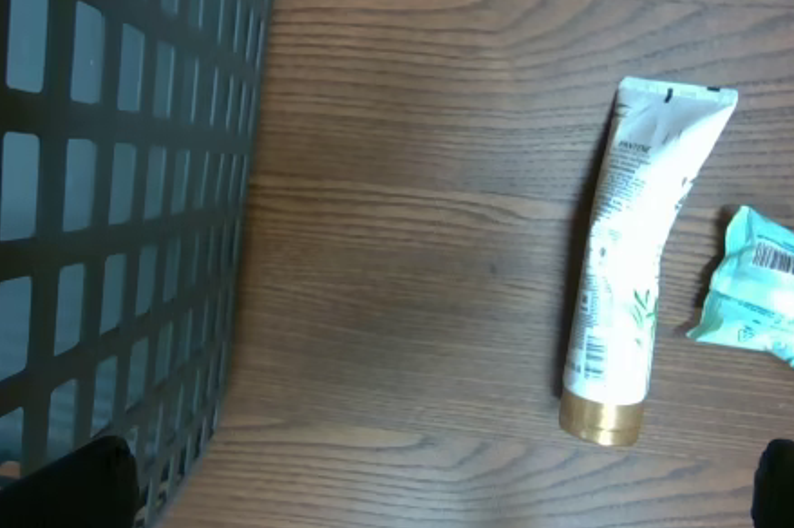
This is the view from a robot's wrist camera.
If the camera pans left, does the white tube leave the frame earlier or later than whatever is at the centre right now?
Earlier.
Sweeping left in the camera image, does the gripper travel away from or toward the white tube?
Away from.
